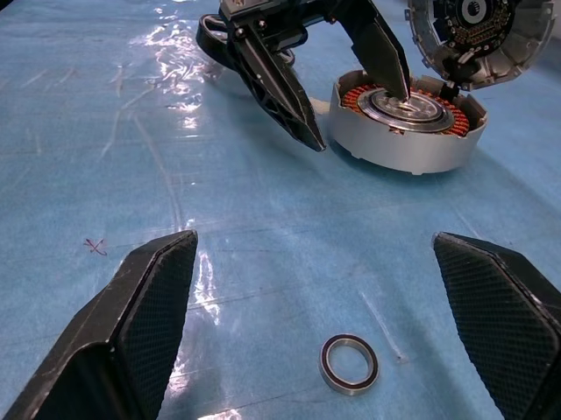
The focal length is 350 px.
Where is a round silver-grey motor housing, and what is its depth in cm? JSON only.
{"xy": [379, 140], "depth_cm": 19.0}
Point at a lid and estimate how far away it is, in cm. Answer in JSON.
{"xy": [478, 43], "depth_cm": 19.9}
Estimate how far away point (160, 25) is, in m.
0.38
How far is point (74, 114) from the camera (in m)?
0.23
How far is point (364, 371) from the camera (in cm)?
12.2
